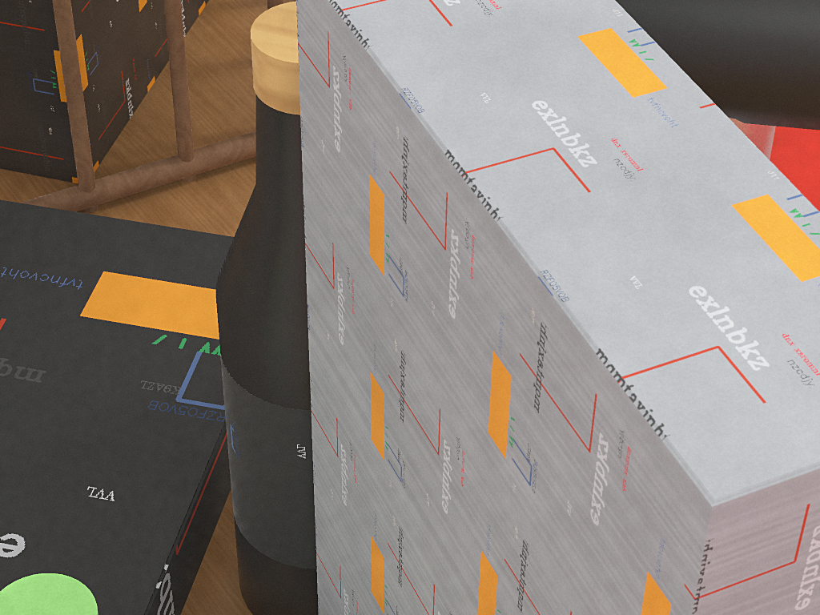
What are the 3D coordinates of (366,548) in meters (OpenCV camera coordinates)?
(-0.012, 0.069, 0.520)

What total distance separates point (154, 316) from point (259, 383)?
6.28 inches

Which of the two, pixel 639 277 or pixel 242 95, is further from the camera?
pixel 242 95

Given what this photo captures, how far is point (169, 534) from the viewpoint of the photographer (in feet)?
2.030

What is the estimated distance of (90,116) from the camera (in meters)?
0.799

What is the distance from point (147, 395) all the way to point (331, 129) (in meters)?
0.250

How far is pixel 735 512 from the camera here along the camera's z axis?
0.309 metres

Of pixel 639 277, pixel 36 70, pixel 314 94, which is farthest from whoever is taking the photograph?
pixel 36 70

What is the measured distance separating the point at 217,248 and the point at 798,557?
43.2cm

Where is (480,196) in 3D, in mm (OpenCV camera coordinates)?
(14, -22, 365)

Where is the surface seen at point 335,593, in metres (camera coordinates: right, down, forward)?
(-0.023, 0.089, 0.570)

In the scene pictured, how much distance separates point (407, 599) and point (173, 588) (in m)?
0.151

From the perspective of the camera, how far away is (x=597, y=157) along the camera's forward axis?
0.374 meters

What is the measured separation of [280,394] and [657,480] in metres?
0.240

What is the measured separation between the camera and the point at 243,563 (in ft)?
2.047

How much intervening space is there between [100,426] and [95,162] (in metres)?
0.195

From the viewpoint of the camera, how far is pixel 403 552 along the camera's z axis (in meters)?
0.486

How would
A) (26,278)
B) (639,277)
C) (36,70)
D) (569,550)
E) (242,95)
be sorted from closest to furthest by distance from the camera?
1. (639,277)
2. (569,550)
3. (26,278)
4. (36,70)
5. (242,95)

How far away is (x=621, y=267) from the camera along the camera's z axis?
348 mm

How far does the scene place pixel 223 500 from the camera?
2.202 ft

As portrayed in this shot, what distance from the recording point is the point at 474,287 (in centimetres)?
38.1

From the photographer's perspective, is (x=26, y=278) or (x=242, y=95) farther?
(x=242, y=95)

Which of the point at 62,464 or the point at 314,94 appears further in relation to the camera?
the point at 62,464
